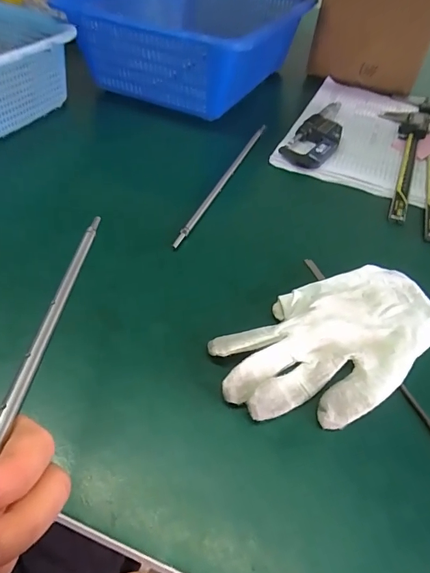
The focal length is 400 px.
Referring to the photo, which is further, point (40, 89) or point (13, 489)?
point (40, 89)

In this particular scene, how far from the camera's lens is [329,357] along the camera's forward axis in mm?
279

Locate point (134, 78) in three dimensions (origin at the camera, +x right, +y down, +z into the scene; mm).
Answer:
(-106, -274, 537)

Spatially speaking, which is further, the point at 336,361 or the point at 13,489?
the point at 336,361

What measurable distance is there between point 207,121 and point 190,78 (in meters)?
0.07

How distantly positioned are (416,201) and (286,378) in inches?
11.27

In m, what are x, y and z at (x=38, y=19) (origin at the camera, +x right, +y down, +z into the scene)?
(-0.211, -0.318, 0.489)

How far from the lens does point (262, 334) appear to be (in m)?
0.28

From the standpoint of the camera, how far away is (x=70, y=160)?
547 mm

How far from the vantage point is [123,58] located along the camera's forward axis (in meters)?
0.51

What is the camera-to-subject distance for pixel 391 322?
30.4 cm

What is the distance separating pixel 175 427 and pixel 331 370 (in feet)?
0.36

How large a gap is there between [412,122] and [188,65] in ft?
1.00

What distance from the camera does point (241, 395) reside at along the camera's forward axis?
25.8 centimetres

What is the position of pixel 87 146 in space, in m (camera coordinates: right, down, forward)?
(-0.175, -0.192, 0.559)

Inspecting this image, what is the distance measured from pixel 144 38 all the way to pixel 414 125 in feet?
1.18

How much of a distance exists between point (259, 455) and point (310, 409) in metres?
0.04

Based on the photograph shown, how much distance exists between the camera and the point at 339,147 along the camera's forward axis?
501mm

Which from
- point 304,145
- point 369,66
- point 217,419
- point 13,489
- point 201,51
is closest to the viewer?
point 13,489

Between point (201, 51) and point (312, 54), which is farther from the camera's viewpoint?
point (312, 54)

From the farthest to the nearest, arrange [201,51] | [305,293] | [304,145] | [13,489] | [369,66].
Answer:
[369,66], [304,145], [201,51], [305,293], [13,489]

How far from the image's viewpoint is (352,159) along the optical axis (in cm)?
48.9

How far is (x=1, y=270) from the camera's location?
19.16 inches
